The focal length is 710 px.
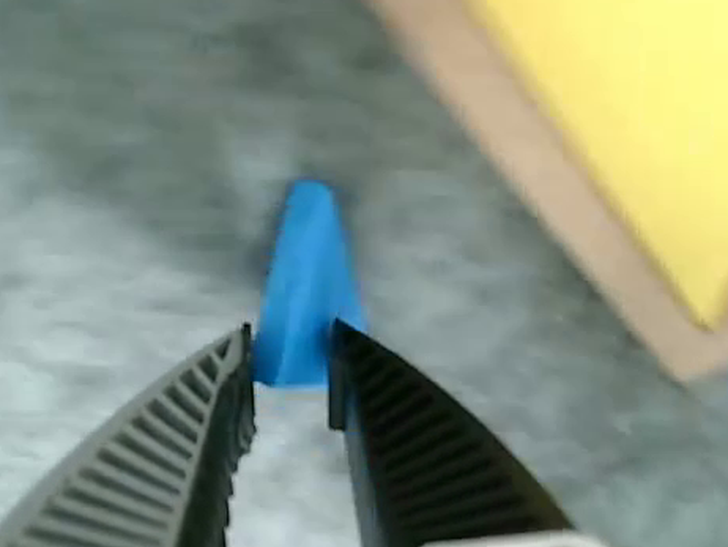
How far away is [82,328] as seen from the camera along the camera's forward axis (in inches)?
5.82

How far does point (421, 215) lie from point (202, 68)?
52 mm

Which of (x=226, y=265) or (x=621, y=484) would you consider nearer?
(x=226, y=265)

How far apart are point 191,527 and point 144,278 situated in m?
0.068

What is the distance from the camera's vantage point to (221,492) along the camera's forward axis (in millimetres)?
101

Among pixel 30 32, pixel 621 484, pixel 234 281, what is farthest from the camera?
pixel 621 484

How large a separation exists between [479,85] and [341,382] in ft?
0.175

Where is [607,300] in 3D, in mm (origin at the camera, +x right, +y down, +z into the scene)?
(51, 6, 155)

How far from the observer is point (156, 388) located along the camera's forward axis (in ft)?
0.343

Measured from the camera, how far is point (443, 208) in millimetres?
146

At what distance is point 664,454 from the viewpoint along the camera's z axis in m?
0.187

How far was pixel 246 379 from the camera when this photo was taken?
0.117 metres

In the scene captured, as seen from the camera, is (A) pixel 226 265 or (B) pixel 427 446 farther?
(A) pixel 226 265

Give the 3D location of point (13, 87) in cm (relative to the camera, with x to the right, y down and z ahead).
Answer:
(-5.9, -3.1, 11.7)

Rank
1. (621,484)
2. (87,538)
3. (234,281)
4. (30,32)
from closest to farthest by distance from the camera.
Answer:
1. (87,538)
2. (30,32)
3. (234,281)
4. (621,484)

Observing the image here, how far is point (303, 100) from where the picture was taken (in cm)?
12.9

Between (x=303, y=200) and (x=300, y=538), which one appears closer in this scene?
(x=303, y=200)

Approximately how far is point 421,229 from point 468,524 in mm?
73

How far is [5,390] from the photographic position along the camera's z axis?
0.499 feet

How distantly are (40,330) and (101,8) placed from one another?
0.225ft

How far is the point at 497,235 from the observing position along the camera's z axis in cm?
15.1

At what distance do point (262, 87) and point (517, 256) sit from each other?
0.064m

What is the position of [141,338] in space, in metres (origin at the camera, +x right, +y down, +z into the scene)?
(-0.048, 0.014, 0.152)
